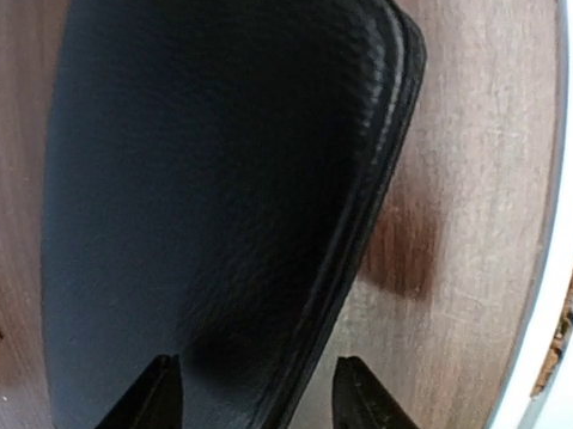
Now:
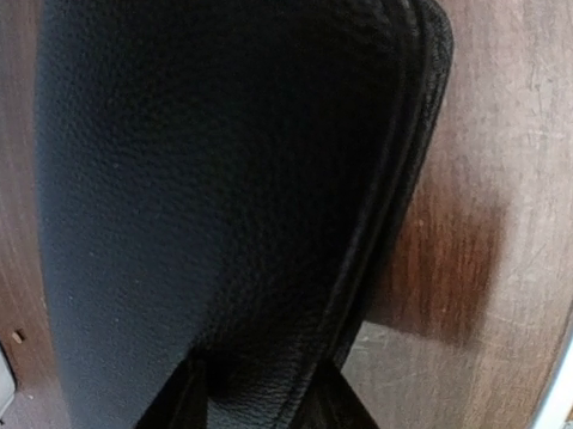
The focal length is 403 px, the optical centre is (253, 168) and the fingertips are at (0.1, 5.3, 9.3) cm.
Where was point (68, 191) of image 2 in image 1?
[77, 178]
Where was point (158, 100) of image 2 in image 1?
[177, 92]
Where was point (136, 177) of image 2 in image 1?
[149, 162]
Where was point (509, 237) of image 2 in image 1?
[472, 221]
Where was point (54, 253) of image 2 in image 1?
[56, 239]
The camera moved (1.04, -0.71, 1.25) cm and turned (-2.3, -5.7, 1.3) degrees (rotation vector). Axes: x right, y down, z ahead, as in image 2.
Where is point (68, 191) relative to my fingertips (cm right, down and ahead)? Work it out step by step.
In image 1: (77, 178)
Lens distortion: significant, but it mostly cancels in the depth
Corrected for the turn = (77, 178) rotated by (2.3, 5.7, -1.3) degrees = (123, 165)
Parallax in x = 123 - 68 = 55 px
Pixels from centre = 123 - 253 = -130 px
Depth = (focal length * move right - pixels from centre * move ahead) / parallax = (403 * 1.04 - (-130) * 1.25) / 55 = (419.12 - (-162.5)) / 55 = 581.62 / 55 = 10.6 cm
Right of the camera ≈ -5.2 cm
Down from the camera ≈ 0.7 cm
From the fingertips = (right, down, depth) - fingertips = (-5.2, 0.7, 10.6) - (0.1, 5.3, 9.3) = (-5.3, -4.6, 1.3) cm
Is that point where the fingertips would close? no
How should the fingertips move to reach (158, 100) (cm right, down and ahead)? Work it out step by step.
In image 1: (177, 92)
Lens distortion: small
Corrected for the turn = (177, 92) rotated by (2.3, 5.7, -1.3) degrees = (216, 78)
Parallax in x = 216 - 158 = 58 px
Pixels from centre = 216 - 253 = -37 px
Depth = (focal length * move right - pixels from centre * move ahead) / parallax = (403 * 1.04 - (-37) * 1.25) / 58 = (419.12 - (-46.25)) / 58 = 465.37 / 58 = 8.0 cm
Right of the camera = (x - centre x) * depth / focal length = (158 - 253) * 8.0 / 403 = -1.9 cm
Down from the camera = (y - centre y) * depth / focal length = (100 - 168) * 8.0 / 403 = -1.3 cm
From the fingertips = (right, down, depth) - fingertips = (-1.9, -1.3, 8.0) - (0.1, 5.3, 9.3) = (-2.0, -6.6, -1.3) cm
Is that point where the fingertips would close? no
